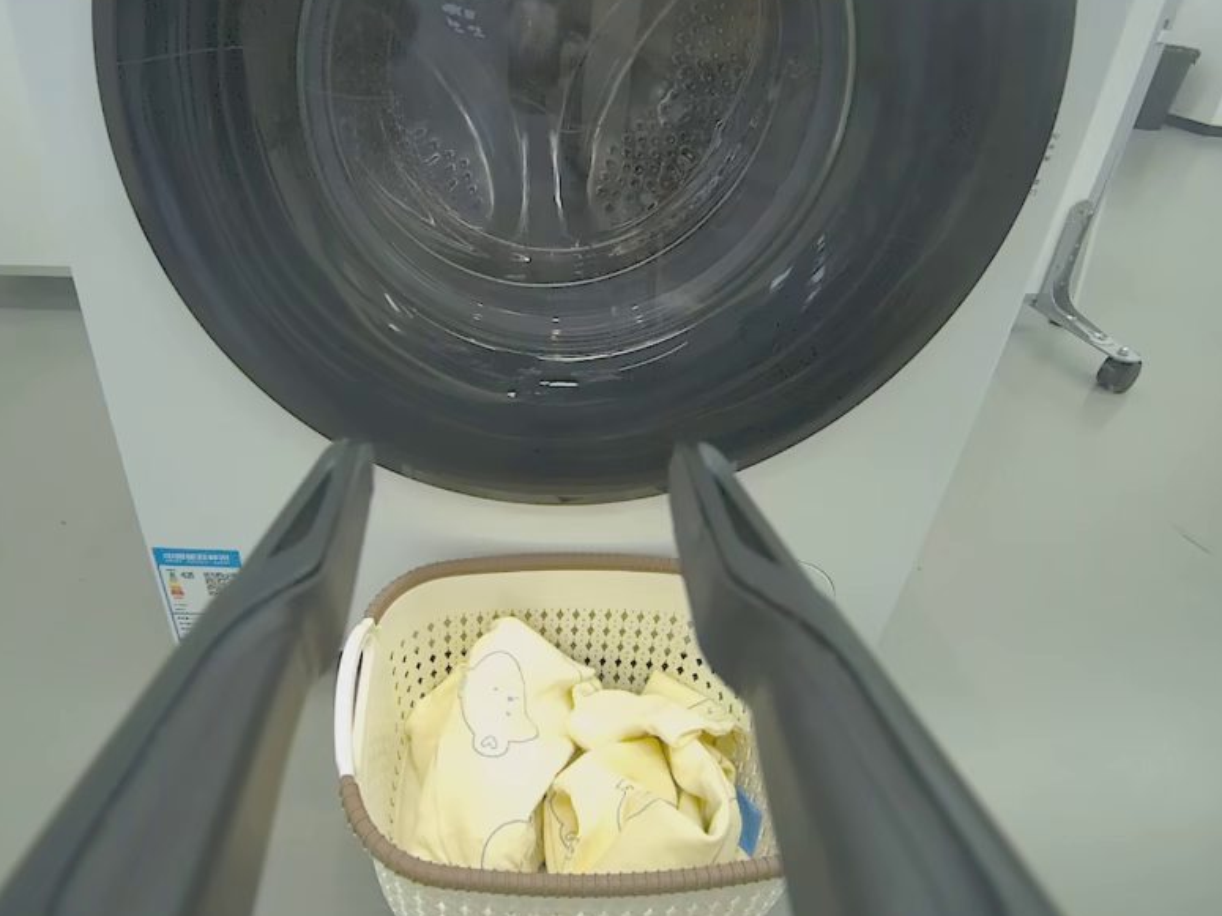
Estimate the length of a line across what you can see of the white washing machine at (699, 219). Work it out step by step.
Actual size ≈ 57.0 cm
Opposite edges: (60, 219), (1049, 219)
Size in the image = 1049 − 60 = 989 px
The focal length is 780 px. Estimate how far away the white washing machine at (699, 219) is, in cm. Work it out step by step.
Depth = focal length × actual size ÷ size in the image = 780 × 57.0 ÷ 989 = 45.0 cm
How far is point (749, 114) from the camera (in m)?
0.434
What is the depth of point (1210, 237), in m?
1.736
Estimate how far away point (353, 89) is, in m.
0.426
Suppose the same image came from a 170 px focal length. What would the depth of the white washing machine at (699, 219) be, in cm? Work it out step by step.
Depth = focal length × actual size ÷ size in the image = 170 × 57.0 ÷ 989 = 9.8 cm
